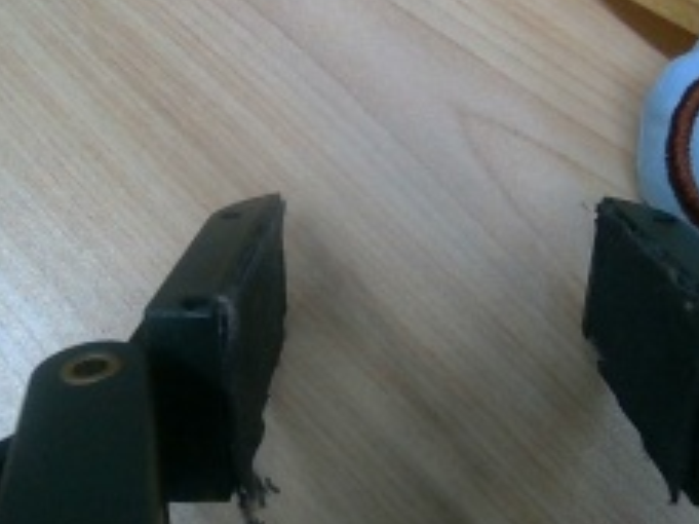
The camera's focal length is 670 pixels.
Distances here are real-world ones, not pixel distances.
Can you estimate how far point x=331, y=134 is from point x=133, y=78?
In the real scene, point x=133, y=78 and point x=331, y=134 are separated by 4.0 centimeters, point to point.

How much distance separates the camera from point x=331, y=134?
Point x=331, y=134 lies at roughly 12.4 centimeters from the camera.

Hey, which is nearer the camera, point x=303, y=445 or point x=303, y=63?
Of point x=303, y=445 and point x=303, y=63, the shallower in depth is point x=303, y=445.

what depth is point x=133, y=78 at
Point x=133, y=78 appears at a camera distance of 12.9 centimeters.

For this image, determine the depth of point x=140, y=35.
Point x=140, y=35 appears at a camera distance of 13.2 centimeters.

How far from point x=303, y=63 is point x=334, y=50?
The distance of point x=334, y=50 from point x=303, y=63 is about 0.7 centimeters.

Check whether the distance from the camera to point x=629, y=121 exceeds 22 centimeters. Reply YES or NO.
NO

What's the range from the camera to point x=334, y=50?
Point x=334, y=50 lies at roughly 13.0 centimeters from the camera.

